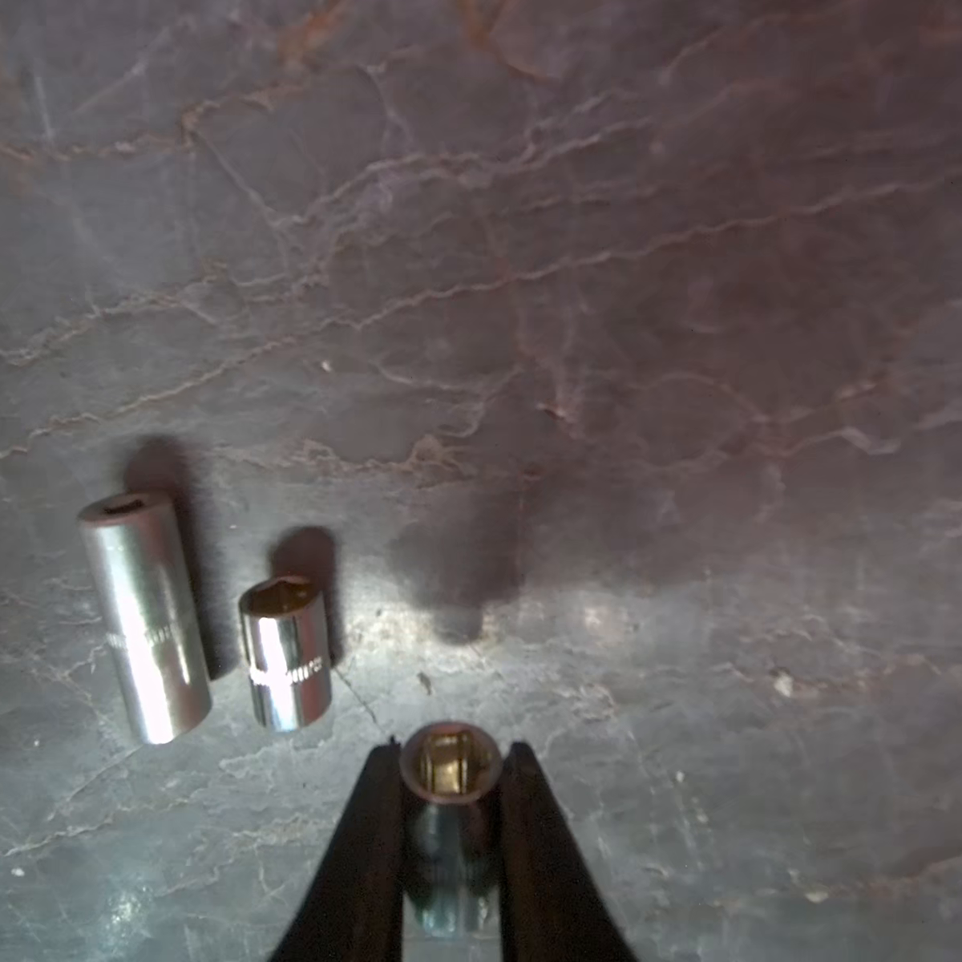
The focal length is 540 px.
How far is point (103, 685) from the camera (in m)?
0.130
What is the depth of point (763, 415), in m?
0.108
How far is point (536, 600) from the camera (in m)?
0.121
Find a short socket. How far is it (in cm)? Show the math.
Location: (277, 606)
Edges: (248, 659), (328, 647)
Span in the image = √((328 − 248)² + (659 − 647)²) = 81 px
Real span ≈ 1.6 cm
Distance = focal length × real span / span in the image = 540 × 1.6 / 81 = 10.7 cm
